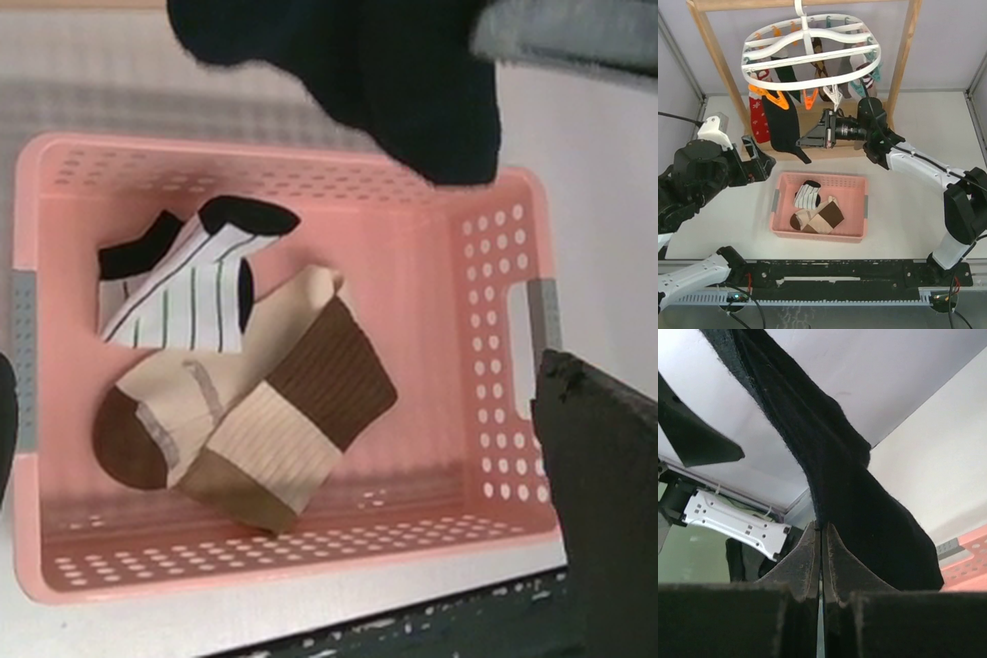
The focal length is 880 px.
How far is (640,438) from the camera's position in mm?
109

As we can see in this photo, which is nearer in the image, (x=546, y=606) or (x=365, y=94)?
(x=365, y=94)

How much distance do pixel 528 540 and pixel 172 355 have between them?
21.6 centimetres

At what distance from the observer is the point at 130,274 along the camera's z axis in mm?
468

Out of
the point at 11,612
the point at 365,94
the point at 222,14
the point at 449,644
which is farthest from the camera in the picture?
the point at 449,644

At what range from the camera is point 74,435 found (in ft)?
1.512

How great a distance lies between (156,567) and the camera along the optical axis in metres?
0.415

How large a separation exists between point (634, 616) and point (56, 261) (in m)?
0.406

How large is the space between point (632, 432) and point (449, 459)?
1.495 ft

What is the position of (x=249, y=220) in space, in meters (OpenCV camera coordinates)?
(-0.041, -0.055, 0.436)

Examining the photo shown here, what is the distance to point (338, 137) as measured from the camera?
0.550 metres

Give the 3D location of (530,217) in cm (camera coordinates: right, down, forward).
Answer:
(11.6, -6.5, 50.9)

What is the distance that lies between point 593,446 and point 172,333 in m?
0.370

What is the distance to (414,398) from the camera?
1.815 feet

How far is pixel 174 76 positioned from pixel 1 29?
10.0 centimetres

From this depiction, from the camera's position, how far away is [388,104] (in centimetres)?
23.5

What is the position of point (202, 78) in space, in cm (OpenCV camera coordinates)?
(-7.7, -15.1, 51.5)

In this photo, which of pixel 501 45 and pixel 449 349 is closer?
pixel 501 45

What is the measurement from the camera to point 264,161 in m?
0.446

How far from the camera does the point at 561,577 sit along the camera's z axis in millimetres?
590

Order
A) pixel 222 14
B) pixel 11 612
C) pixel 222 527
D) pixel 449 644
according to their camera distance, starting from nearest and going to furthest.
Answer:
pixel 222 14
pixel 11 612
pixel 222 527
pixel 449 644

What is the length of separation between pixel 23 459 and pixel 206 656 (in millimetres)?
178

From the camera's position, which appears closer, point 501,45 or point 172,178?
point 501,45
